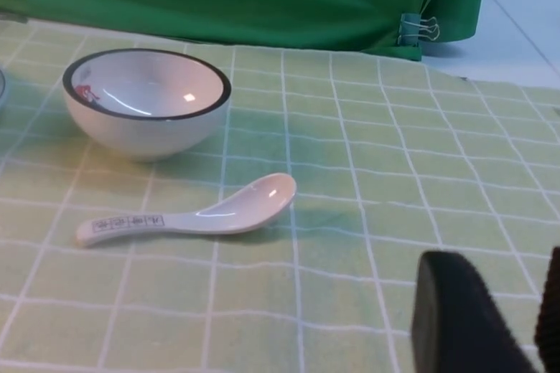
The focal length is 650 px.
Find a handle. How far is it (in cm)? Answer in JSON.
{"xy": [96, 230], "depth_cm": 34.6}
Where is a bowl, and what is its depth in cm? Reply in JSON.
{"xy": [147, 95], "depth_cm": 45.5}
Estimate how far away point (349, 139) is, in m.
0.478
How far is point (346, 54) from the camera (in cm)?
62.2
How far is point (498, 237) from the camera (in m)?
0.391
